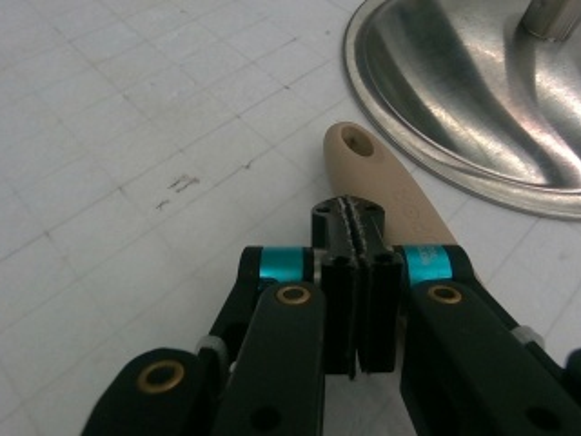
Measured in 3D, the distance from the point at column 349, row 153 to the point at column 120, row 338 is 74 millimetres.
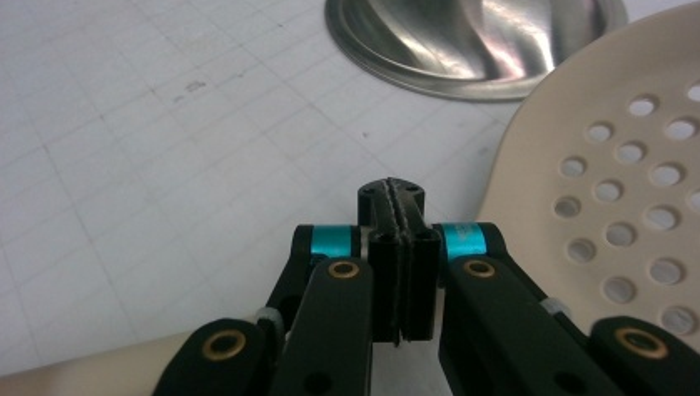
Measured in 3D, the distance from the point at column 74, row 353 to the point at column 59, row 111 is 111 millimetres.
